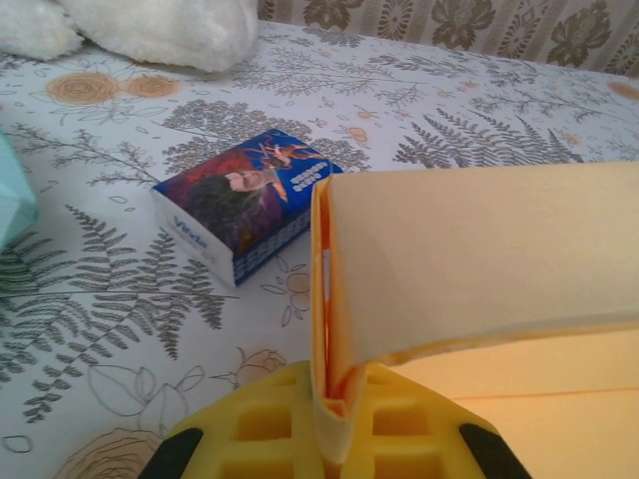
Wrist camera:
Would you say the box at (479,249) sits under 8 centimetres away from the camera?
Yes.

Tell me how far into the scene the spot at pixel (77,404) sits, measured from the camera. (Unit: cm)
12.9 centimetres.

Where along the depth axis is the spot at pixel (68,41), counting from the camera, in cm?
25.3 centimetres.

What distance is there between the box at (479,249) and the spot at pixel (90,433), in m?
0.134 metres.

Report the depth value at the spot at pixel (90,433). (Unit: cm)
12.4 centimetres.

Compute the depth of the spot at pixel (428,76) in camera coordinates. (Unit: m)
0.346 metres.

